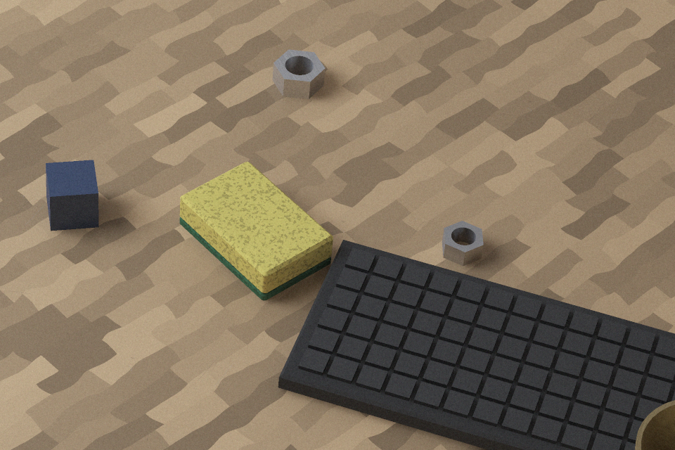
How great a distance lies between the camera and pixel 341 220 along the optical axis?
1.605m

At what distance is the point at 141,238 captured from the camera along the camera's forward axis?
5.185 feet

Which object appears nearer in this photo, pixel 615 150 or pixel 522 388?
pixel 522 388

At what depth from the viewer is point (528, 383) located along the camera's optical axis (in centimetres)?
149.1

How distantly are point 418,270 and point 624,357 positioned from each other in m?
0.147

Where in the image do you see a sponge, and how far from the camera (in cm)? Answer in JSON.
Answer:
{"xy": [256, 230], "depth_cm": 155.6}

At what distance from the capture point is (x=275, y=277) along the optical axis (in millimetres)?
1538

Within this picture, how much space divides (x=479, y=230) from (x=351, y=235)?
8.6cm

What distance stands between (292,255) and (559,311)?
17.7cm

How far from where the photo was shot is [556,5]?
5.843ft

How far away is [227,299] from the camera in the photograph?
154.7 centimetres

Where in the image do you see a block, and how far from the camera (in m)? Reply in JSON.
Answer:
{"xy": [72, 195], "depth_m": 1.559}

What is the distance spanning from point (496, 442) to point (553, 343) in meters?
0.089

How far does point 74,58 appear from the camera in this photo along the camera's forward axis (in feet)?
5.585

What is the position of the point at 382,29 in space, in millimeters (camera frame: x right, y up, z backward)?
(33, 144, -1748)

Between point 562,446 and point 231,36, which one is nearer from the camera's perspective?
point 562,446

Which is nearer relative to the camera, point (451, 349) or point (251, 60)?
point (451, 349)

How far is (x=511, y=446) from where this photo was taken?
1.461m

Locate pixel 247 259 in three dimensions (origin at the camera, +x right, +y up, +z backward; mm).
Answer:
(-58, -23, -1539)
